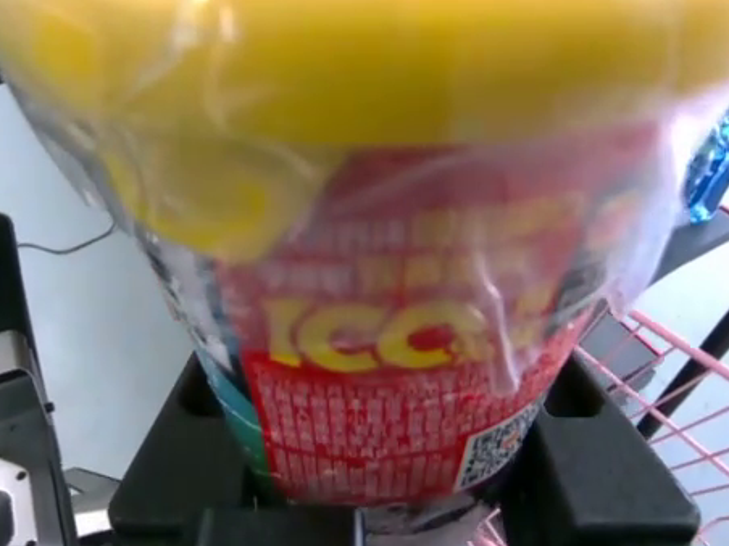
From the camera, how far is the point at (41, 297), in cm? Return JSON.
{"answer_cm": 114.0}
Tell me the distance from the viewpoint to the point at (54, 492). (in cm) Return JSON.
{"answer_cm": 41.7}
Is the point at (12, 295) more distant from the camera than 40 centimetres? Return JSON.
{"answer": true}
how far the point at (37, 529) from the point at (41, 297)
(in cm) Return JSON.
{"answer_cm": 89.3}
